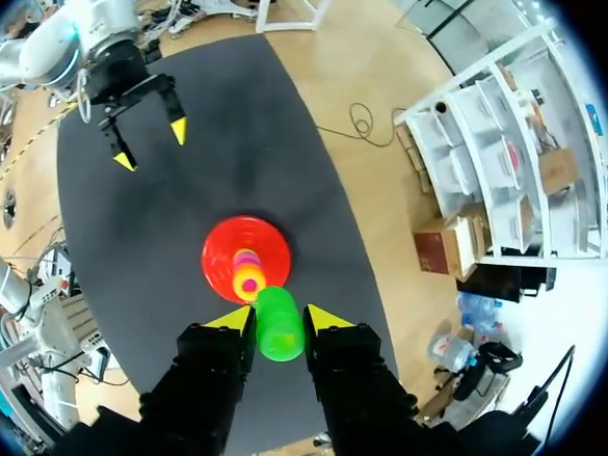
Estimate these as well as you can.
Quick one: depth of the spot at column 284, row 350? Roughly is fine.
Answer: 0.10 meters
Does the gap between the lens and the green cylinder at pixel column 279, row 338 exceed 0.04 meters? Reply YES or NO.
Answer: YES
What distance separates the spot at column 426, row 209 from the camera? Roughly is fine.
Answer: 1.44 meters
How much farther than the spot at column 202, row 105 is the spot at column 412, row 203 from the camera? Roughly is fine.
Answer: 1.01 meters
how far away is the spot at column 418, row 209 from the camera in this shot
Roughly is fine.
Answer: 1.42 meters
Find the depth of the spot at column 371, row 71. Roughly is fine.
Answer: 1.38 meters
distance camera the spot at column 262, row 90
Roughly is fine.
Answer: 0.43 meters
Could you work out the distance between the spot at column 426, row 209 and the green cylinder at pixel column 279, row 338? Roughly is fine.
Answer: 1.63 meters
